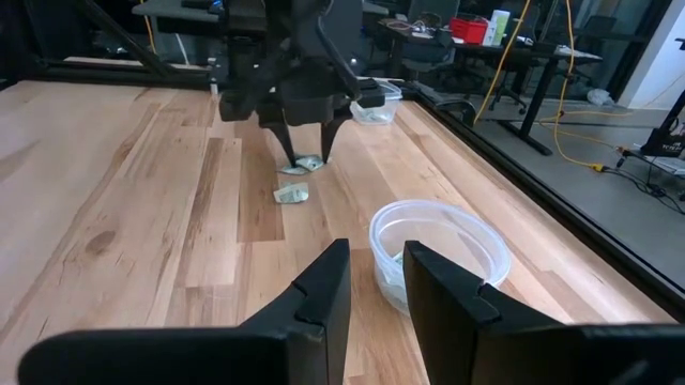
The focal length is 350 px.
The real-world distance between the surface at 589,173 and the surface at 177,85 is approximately 312 cm.
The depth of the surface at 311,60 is 30 cm.
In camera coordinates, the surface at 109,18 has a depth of 64 cm.
